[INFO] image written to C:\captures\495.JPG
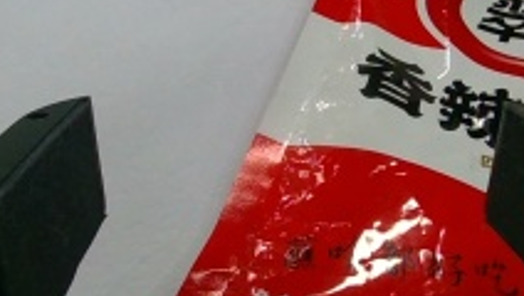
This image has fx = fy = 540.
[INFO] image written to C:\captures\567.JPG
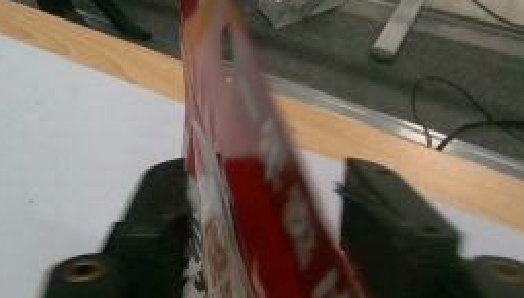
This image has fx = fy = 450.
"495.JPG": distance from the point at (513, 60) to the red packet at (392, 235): 87 mm
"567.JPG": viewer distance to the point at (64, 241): 285 mm
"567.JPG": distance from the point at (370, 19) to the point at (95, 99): 1249 mm
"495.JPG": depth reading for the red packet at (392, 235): 137 mm
